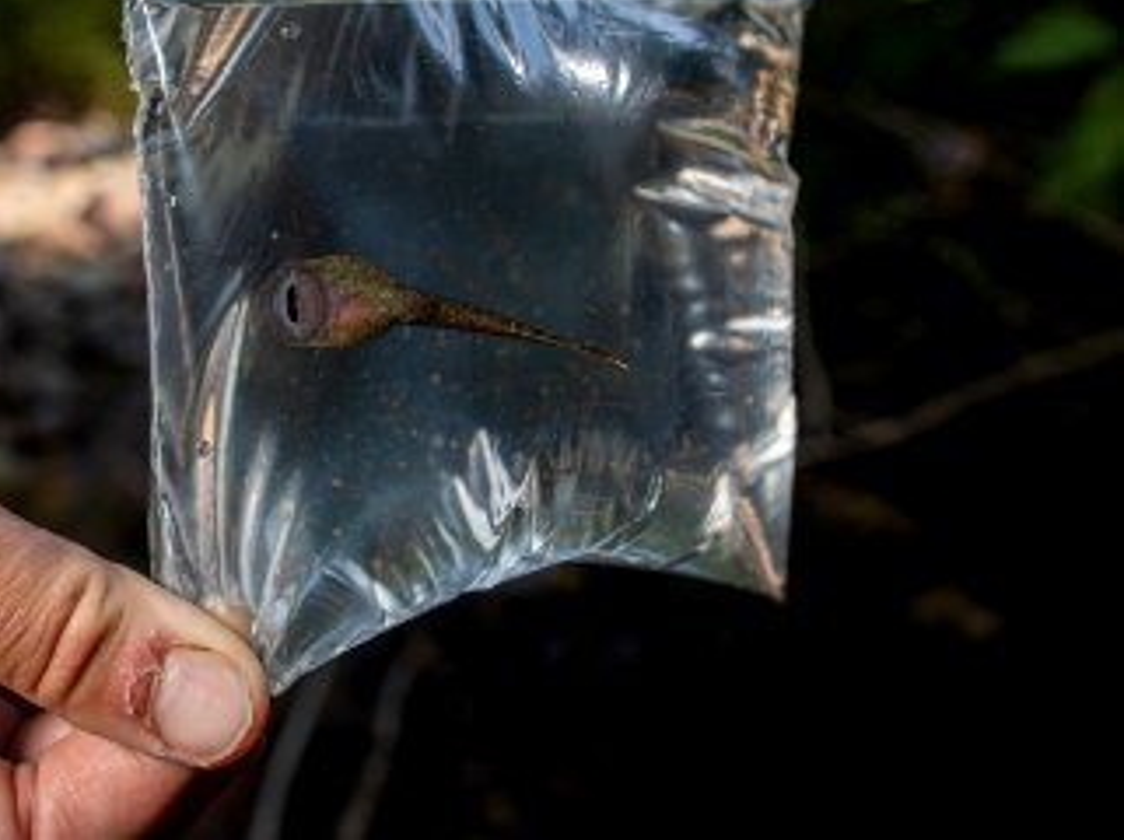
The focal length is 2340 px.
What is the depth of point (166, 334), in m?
0.293
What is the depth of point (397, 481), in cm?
30.7
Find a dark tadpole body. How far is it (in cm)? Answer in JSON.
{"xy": [383, 306], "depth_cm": 30.0}
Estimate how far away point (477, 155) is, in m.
0.317
